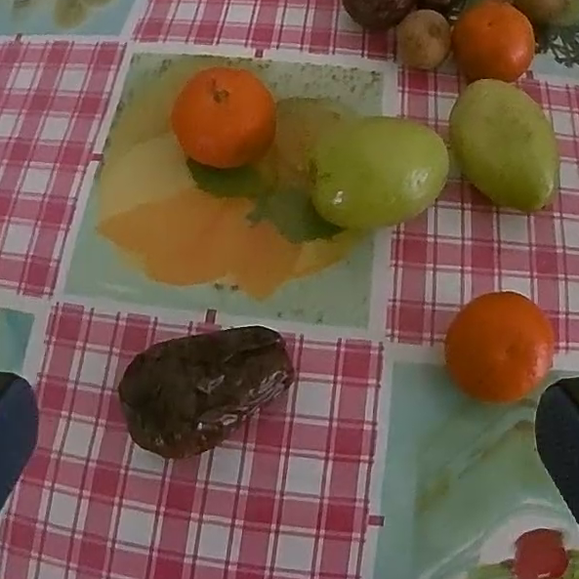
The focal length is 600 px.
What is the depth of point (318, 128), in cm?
24.0
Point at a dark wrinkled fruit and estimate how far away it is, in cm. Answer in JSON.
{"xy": [204, 389], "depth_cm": 16.8}
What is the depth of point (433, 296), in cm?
20.7
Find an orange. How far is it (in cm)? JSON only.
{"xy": [497, 344], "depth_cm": 17.0}
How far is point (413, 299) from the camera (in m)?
0.207
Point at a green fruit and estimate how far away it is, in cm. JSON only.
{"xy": [378, 171], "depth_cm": 19.4}
